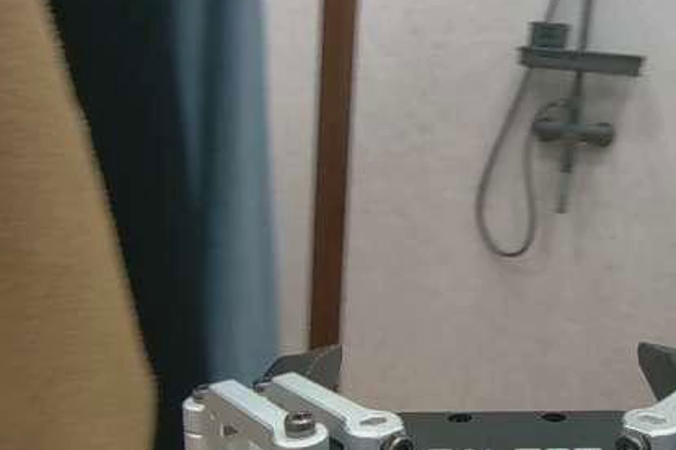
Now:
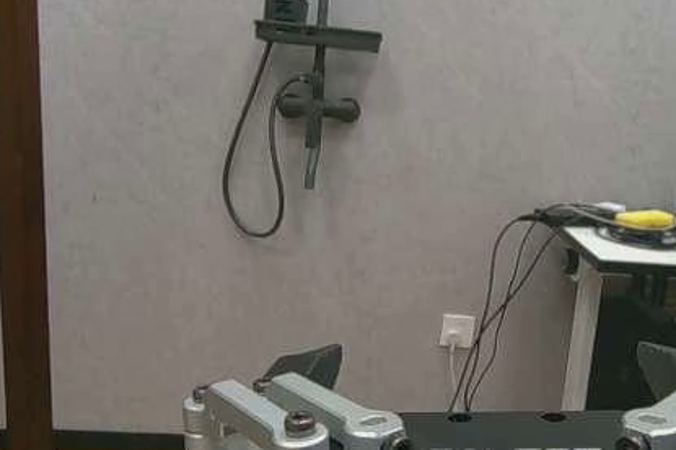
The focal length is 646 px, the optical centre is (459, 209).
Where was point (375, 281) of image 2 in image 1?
[620, 311]
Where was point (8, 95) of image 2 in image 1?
[330, 120]
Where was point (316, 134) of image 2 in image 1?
[572, 160]
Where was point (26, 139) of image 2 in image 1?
[341, 159]
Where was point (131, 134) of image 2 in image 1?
[399, 153]
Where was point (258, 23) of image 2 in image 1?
[521, 50]
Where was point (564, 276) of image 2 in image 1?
out of view
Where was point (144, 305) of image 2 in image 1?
[399, 312]
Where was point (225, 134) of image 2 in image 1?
[482, 156]
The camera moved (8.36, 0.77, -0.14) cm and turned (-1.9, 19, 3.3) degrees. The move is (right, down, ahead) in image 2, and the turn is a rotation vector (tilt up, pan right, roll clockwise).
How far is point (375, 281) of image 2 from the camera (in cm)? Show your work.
Same point in image 1: (620, 311)
Lens distortion: small
Corrected for the turn = (620, 311) rotated by (1.9, -19, -3.3) degrees = (407, 283)
Shift in x = 407 - 375 = 32 px
Pixels from centre = 407 - 459 = -52 px
Depth = (focal length * move right - pixels from centre * move ahead) / shift = (646 * 8.36 - (-52) * (-0.14)) / 32 = (5400.56 - 7.28) / 32 = 5393.28 / 32 = 168.5 cm
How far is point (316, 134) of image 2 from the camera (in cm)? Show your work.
Same point in image 1: (572, 160)
Lens distortion: small
Corrected for the turn = (572, 160) rotated by (1.9, -19, -3.3) degrees = (352, 138)
Shift in x = 352 - 316 = 36 px
Pixels from centre = 352 - 459 = -107 px
Depth = (focal length * move right - pixels from centre * move ahead) / shift = (646 * 8.36 - (-107) * (-0.14)) / 36 = (5400.56 - 14.98) / 36 = 5385.58 / 36 = 149.6 cm
